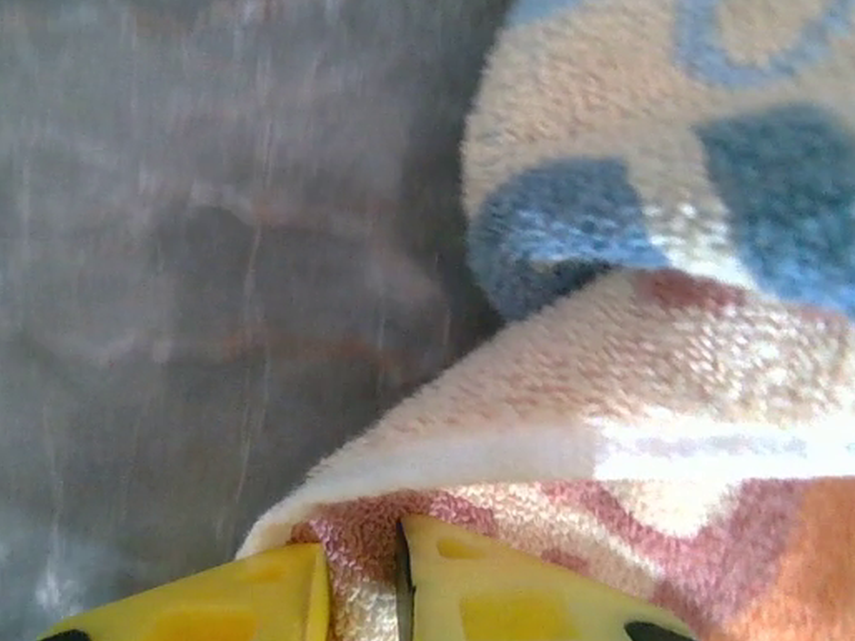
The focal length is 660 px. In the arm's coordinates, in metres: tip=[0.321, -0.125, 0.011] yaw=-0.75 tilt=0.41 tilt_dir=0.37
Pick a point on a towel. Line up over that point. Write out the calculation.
Towel: at (667, 430)
Spot straight below the gripper: (356, 553)
Error right in the image ≈ 0.028 m
Error up in the image ≈ 0.024 m
Image right, in the arm's axes = (cos(yaw), sin(yaw)) = (cos(-0.75), sin(-0.75)) = (0.732, -0.682)
Image up, in the arm's axes = (-sin(yaw), cos(yaw)) = (0.682, 0.732)
Move = error right × image right + error up × image up = 0.028 × (0.732, -0.682) + 0.024 × (0.682, 0.732) = (0.037, -0.002) m
Goal = tip + move = (0.321, -0.125) + (0.037, -0.002) = (0.358, -0.127) m
Distance to move = √(0.037² + (-0.002)²) = 0.037 m
Lined up already (within 0.02 m)? 0.037 ≥ 0.02, so no
